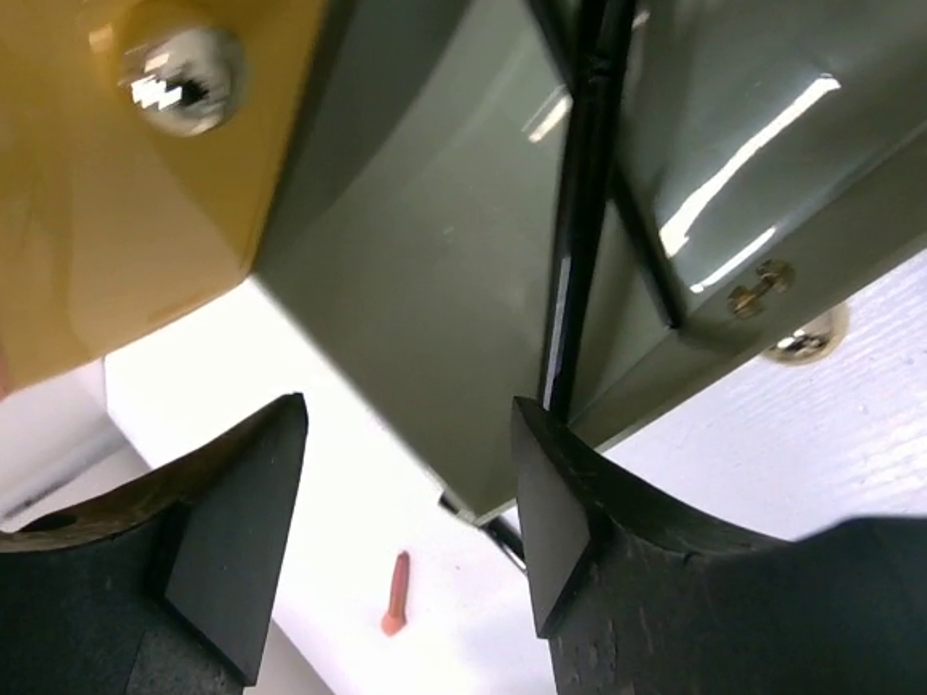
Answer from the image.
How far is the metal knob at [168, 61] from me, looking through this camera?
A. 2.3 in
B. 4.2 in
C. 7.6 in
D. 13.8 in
B
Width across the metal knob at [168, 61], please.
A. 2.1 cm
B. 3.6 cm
A
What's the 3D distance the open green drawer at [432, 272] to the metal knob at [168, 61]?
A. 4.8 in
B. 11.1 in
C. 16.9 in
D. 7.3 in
A
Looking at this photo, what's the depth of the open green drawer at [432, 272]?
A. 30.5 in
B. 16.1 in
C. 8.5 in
C
